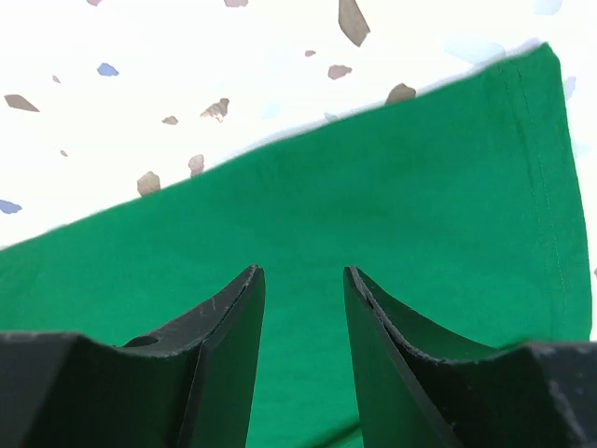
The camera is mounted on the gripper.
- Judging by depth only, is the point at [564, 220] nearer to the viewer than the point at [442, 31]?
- No
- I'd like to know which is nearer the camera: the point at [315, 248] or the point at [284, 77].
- The point at [284, 77]
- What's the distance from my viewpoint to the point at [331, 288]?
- 0.219 metres
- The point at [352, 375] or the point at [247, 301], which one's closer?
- The point at [247, 301]
